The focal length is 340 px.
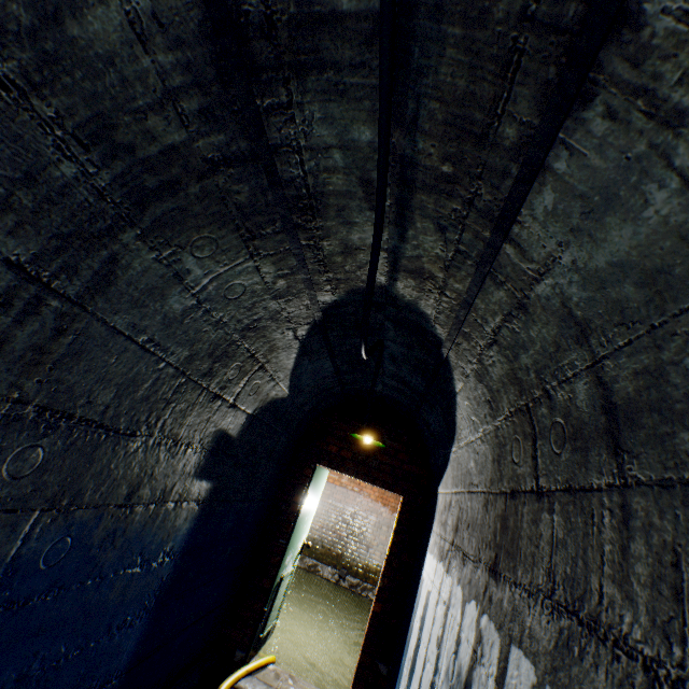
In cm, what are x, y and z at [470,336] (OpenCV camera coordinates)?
(64, -4, 174)

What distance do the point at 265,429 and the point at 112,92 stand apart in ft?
8.64

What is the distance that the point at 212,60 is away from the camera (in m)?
0.93

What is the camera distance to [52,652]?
148cm

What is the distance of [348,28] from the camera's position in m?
0.88

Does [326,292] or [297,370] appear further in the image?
[297,370]

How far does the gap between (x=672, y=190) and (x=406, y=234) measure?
36.0 inches

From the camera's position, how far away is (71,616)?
153 cm

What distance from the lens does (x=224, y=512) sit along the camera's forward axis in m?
2.80

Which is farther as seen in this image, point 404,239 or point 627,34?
point 404,239

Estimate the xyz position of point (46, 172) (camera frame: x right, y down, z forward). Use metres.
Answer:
(-0.79, -0.46, 0.91)

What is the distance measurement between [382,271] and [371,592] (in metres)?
8.15

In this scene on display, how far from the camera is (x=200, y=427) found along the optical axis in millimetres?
2102

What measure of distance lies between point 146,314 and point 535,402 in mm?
1593

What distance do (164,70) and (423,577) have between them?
365cm

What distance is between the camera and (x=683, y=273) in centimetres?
69

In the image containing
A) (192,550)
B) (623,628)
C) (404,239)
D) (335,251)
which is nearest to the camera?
(623,628)

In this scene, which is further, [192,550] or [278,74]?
[192,550]

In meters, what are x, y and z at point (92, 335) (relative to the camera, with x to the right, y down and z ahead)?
(-0.90, -0.03, 1.23)

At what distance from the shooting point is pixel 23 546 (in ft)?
4.00

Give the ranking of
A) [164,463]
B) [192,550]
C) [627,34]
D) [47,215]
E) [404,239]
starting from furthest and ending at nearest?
1. [192,550]
2. [164,463]
3. [404,239]
4. [47,215]
5. [627,34]

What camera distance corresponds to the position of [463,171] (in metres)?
1.10

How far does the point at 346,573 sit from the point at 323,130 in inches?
344
